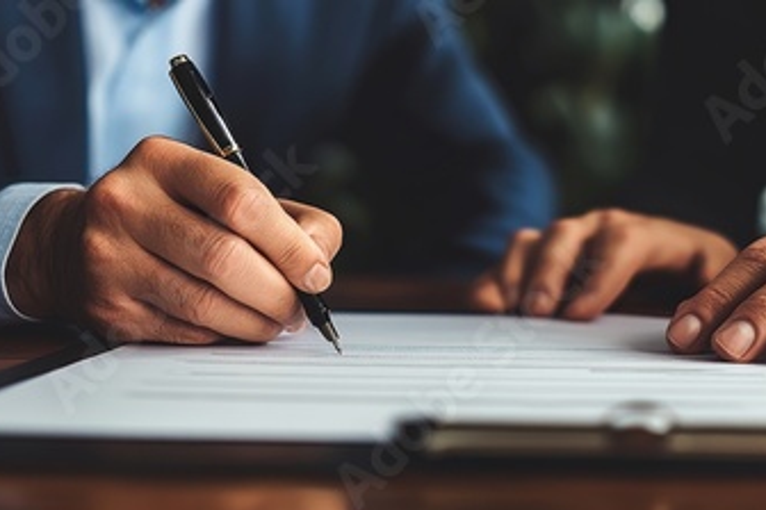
Find the distance between the black clipboard clip at (637,438) and the camera.
Answer: 47.5 centimeters
Let me know whether the black pen at (235,155) is farther from the camera than 120 centimeters. Answer yes or no.
Answer: no
Which is closer to where the photo was taken from, the surface at (53,454) or the surface at (167,235)?
Answer: the surface at (53,454)
